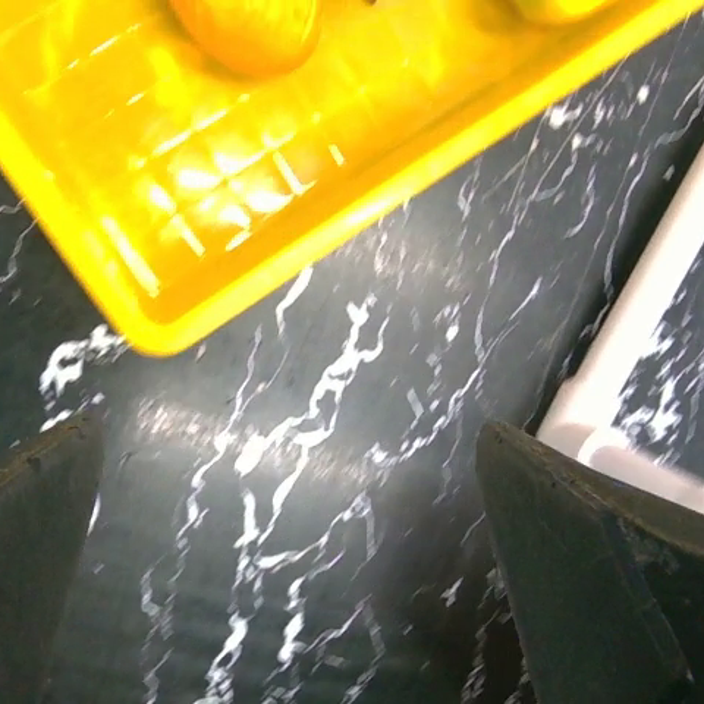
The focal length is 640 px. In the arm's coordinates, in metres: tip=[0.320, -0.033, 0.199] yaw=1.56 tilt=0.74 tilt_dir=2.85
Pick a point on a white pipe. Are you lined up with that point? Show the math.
White pipe: at (684, 250)
Going straight down, the gripper lands at: (203, 332)
Gap right in the image ≈ 0.265 m
Gap up in the image ≈ 0.043 m
Image right, in the arm's axes = (cos(yaw), sin(yaw)) = (cos(1.56), sin(1.56)) = (0.011, 1.000)
Image up, in the arm's axes = (-sin(yaw), cos(yaw)) = (-1.000, 0.011)
Move = gap right × image right + gap up × image up = 0.265 × (0.011, 1.000) + 0.043 × (-1.000, 0.011) = (-0.040, 0.265) m
New position = tip + move = (0.320, -0.033) + (-0.040, 0.265) = (0.280, 0.232) m
Length of the move = √((-0.040)² + 0.265²) = 0.268 m
Lined up (within 0.02 m)? 0.268 ≥ 0.02, so no
